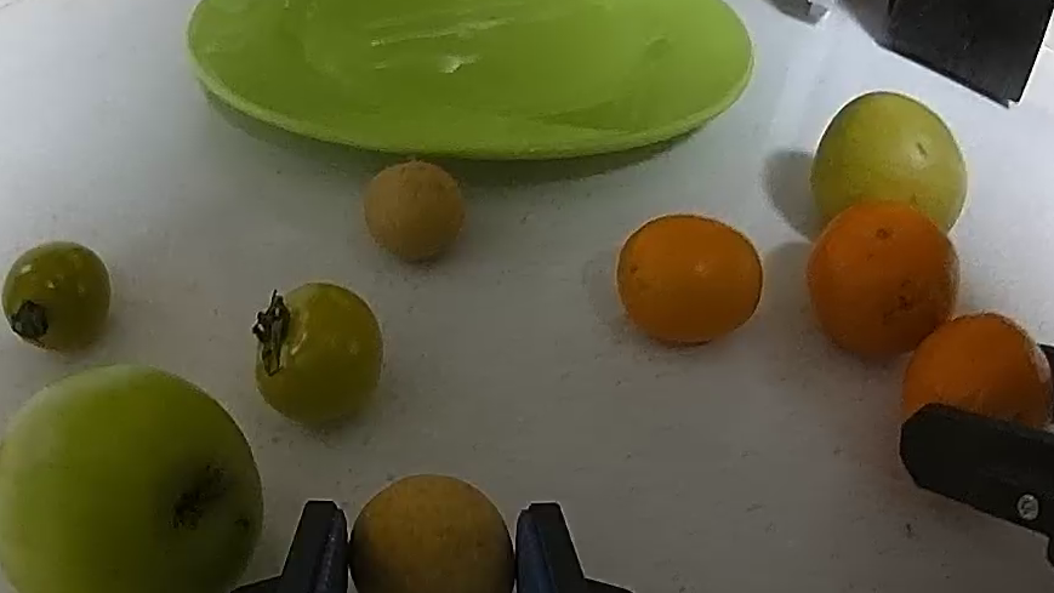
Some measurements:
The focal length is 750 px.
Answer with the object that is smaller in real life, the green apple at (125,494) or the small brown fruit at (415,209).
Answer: the small brown fruit
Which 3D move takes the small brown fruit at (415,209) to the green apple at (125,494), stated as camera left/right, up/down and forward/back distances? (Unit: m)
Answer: left 0.042m / down 0.056m / back 0.081m
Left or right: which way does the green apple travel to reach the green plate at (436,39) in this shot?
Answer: right
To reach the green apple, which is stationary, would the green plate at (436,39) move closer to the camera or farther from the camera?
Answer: closer
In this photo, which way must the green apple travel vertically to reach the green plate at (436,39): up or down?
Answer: up
